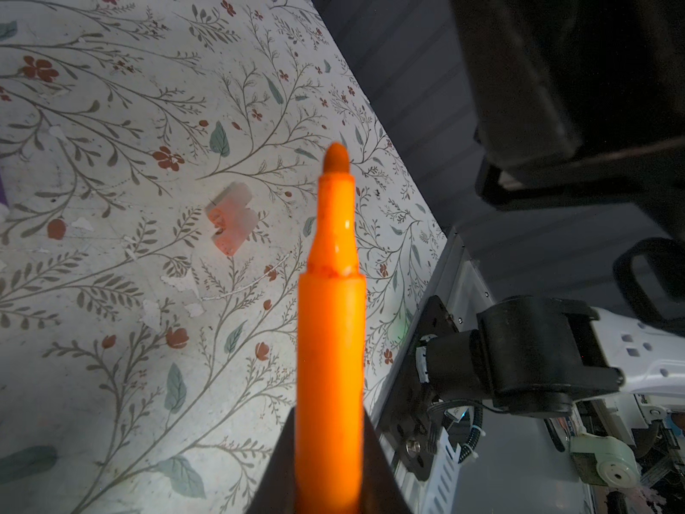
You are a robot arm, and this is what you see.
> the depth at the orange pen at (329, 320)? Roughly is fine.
2 inches.
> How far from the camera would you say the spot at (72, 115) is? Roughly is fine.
6 inches.
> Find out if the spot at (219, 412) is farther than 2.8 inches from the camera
Yep.
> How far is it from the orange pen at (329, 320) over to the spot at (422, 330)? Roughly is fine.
12 inches.
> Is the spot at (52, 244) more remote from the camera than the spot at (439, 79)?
Nope.
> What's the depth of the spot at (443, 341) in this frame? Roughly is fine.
12 inches.
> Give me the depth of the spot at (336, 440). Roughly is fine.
2 inches.
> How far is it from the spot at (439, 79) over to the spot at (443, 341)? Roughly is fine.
15 inches.
